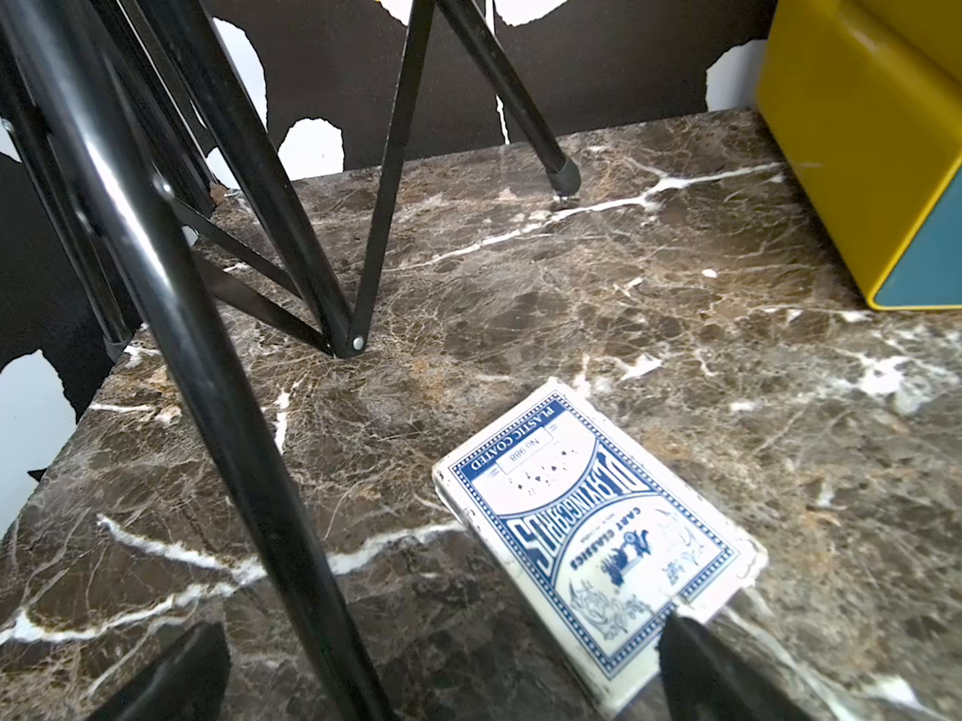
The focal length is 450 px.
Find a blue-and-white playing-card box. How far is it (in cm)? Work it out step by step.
Location: (617, 550)
Endpoints: (523, 592), (658, 461)
Apparent span = sqrt((658 - 523)^2 + (592 - 461)^2) = 188 px
Physical span: about 6.4 cm
Depth = focal length * physical span / apparent span = 450 * 6.4 / 188 = 15.3 cm
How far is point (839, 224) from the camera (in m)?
0.215
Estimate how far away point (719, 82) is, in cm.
34.9
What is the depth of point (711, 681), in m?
0.078
